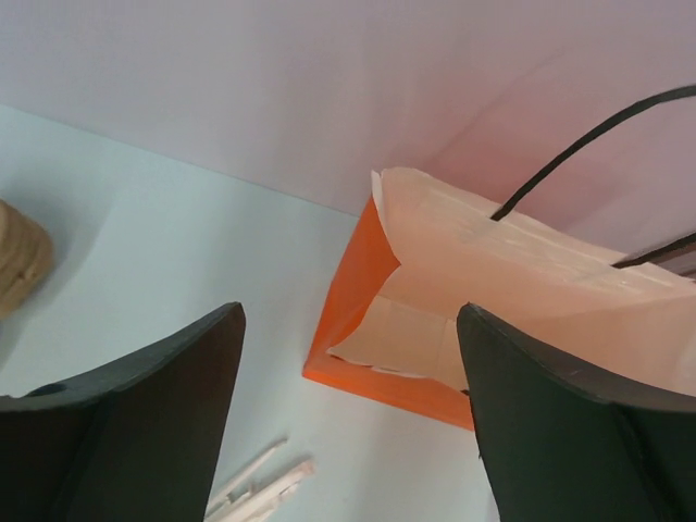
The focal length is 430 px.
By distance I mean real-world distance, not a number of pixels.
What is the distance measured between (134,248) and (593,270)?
1.414ft

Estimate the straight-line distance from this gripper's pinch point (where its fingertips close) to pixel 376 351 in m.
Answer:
0.323

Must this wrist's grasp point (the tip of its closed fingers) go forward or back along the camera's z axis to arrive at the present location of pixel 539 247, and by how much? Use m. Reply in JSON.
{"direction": "forward", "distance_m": 0.104}

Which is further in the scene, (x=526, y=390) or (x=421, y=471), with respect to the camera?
(x=421, y=471)

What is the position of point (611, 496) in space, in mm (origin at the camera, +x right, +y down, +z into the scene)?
(39, 35, 64)

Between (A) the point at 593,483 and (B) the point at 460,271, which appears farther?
(B) the point at 460,271

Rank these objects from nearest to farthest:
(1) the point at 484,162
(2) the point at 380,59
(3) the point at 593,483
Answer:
(3) the point at 593,483 → (2) the point at 380,59 → (1) the point at 484,162

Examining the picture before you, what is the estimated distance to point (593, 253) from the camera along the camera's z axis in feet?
0.797

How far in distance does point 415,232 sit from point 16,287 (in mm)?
351

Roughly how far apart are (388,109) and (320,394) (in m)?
0.285

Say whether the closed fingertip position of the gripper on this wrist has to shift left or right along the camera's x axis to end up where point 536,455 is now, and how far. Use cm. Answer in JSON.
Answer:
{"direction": "right", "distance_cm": 3.8}

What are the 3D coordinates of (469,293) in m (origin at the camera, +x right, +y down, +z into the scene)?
(0.102, 0.026, 0.375)

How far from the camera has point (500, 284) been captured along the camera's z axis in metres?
0.331

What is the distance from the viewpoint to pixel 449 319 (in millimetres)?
485

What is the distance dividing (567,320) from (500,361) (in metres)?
0.296

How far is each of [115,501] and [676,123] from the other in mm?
348

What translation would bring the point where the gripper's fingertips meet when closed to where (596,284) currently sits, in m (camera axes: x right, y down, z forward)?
(0.162, -0.003, 0.129)

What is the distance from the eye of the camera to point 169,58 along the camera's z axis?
341 millimetres

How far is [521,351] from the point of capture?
0.098 meters

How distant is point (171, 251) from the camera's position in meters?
0.461

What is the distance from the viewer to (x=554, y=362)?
0.299ft

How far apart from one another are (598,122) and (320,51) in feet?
0.654

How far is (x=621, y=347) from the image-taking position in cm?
31.1

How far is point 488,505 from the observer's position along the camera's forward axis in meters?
0.435

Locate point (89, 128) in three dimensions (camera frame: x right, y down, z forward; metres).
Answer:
(-0.300, -0.153, 0.479)

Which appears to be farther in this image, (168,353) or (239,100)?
(239,100)

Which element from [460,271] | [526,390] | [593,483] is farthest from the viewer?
[460,271]
